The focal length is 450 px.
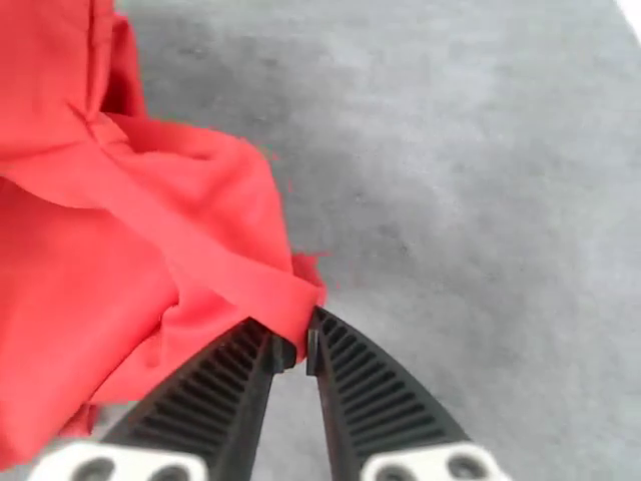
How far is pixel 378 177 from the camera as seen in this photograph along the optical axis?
0.259m

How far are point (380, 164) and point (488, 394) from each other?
0.527 ft

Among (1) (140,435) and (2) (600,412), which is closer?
(1) (140,435)

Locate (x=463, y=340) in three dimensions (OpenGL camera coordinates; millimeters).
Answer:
(82, -61, -280)

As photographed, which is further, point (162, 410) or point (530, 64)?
point (530, 64)

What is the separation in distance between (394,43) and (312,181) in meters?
0.090

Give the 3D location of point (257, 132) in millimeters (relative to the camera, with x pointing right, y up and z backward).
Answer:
(-39, 58, -241)

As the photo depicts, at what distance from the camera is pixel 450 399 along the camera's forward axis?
0.282 metres

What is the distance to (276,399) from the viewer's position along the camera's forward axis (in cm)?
25.7

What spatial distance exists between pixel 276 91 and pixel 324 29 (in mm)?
42

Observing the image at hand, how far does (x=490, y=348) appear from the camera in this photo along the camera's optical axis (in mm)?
285

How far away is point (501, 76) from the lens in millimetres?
270

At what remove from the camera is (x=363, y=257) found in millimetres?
261

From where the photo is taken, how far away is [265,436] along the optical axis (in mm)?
258

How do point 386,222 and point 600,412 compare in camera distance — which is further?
point 600,412

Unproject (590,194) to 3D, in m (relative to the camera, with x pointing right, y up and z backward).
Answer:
(0.167, 0.030, -0.291)

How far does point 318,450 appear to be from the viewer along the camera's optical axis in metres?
0.266

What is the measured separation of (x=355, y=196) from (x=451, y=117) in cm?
7.4

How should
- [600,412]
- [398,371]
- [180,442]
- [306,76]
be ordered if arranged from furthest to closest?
[600,412], [306,76], [398,371], [180,442]

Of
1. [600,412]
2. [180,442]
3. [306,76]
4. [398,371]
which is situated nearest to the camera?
[180,442]

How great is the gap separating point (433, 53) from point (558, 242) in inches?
5.57

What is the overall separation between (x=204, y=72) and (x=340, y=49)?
7.3 cm

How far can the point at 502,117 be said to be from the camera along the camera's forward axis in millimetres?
273
